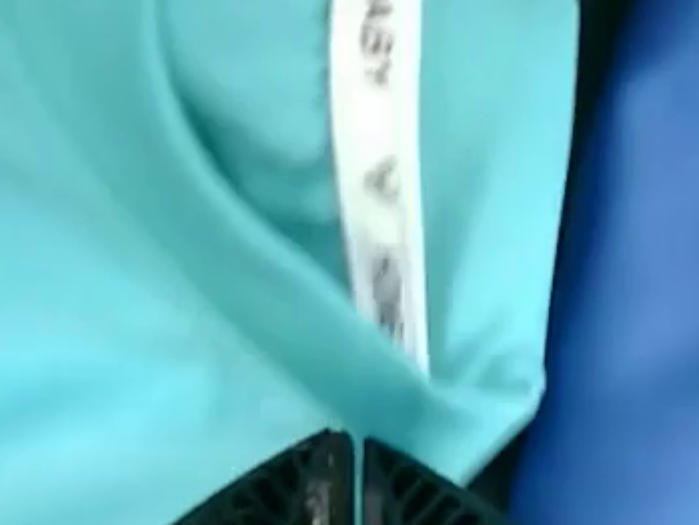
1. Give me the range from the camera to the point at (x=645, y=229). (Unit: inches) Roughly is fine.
I'd estimate 5 in.
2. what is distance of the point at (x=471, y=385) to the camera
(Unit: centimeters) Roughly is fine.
The camera is 14 cm from the point at (x=471, y=385).
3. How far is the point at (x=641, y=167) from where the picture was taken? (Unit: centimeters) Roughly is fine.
14 cm, roughly.
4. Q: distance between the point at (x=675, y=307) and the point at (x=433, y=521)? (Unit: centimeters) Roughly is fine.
Estimated: 6 cm.
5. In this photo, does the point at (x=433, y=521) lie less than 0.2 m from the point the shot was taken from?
yes
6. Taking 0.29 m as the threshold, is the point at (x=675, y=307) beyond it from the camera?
no
